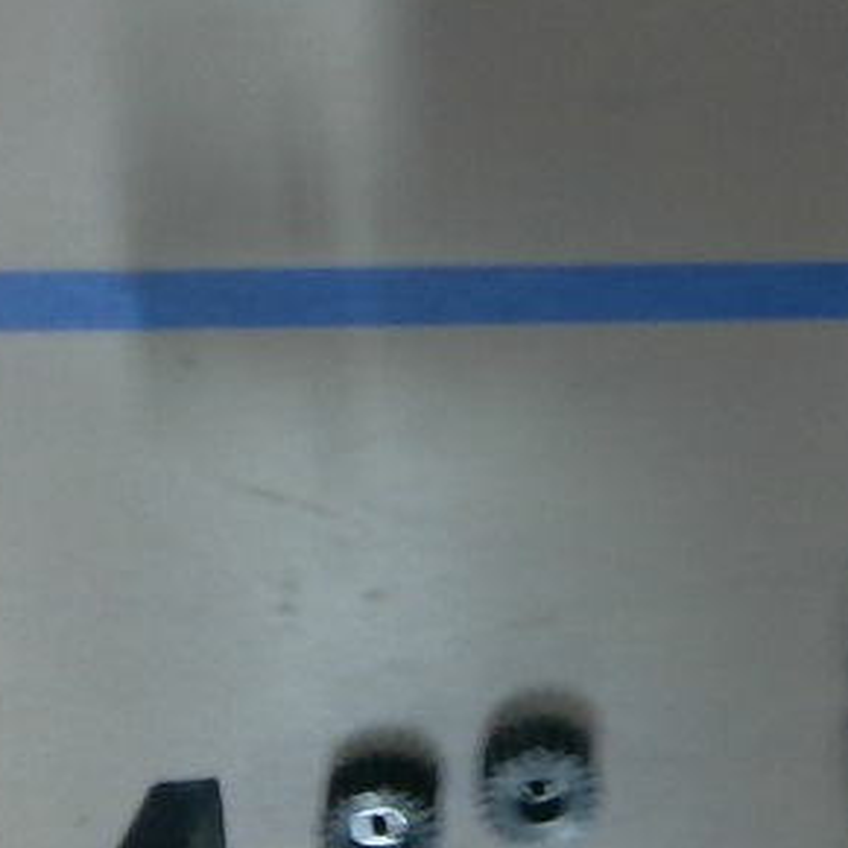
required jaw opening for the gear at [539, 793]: 2.0 centimeters
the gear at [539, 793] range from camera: 24.2 centimeters
